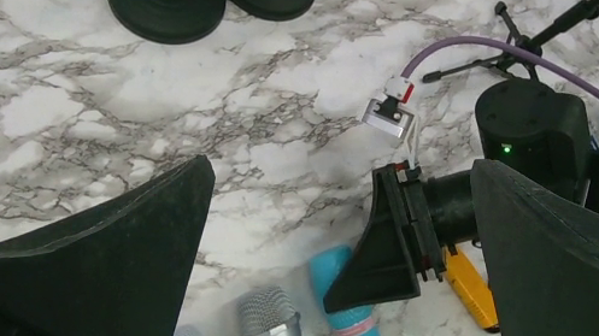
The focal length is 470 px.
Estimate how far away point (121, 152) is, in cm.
40.0
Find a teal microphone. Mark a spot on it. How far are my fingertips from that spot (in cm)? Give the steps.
Where the fingertips would meet: at (344, 172), depth ≈ 14.9 cm
Teal microphone: at (354, 326), depth ≈ 38.3 cm
Forward = object depth - fingertip depth = 38.3 - 14.9 = 23.4 cm
Right of the fingertips ≈ -0.2 cm
Down from the fingertips ≈ 15.6 cm
Straight-line distance = √(forward² + right² + down²) = √(23.4² + (-0.2)² + 15.6²) = 28.1 cm
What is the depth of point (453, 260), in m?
0.471
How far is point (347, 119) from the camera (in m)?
0.503
